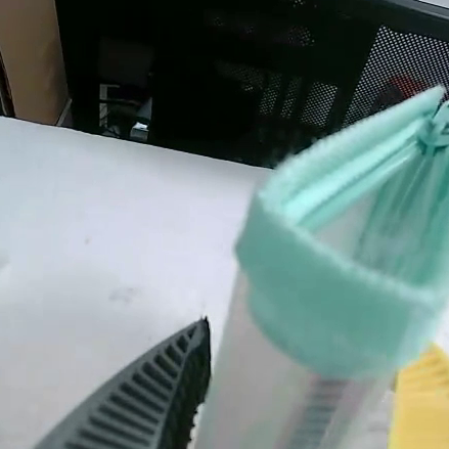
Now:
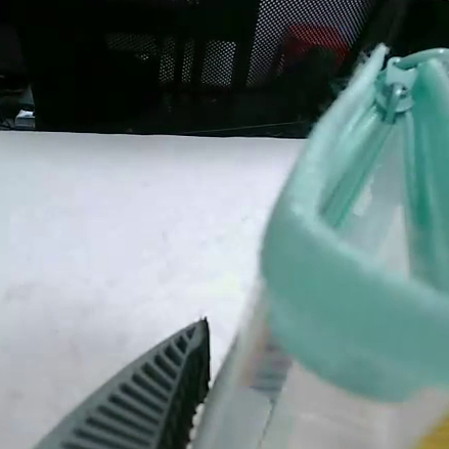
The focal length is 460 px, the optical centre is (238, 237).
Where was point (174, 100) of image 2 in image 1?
[269, 132]
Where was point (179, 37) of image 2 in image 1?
[286, 75]
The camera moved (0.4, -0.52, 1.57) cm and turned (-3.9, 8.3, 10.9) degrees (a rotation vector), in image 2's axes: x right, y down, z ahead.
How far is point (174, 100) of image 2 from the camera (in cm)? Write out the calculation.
Same point in image 1: (269, 132)
Lens distortion: small
Corrected for the turn = (269, 132) rotated by (3.9, -8.3, -10.9) degrees = (179, 100)
Disparity in x = 179 - 174 = 5 px, too small to triangulate
Estimated depth ≈ 60.4 cm
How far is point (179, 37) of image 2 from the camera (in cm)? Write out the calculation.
Same point in image 1: (286, 75)
Lens distortion: small
Corrected for the turn = (286, 75) rotated by (3.9, -8.3, -10.9) degrees = (185, 39)
Disparity in x = 185 - 179 = 6 px, too small to triangulate
Estimated depth ≈ 54.2 cm
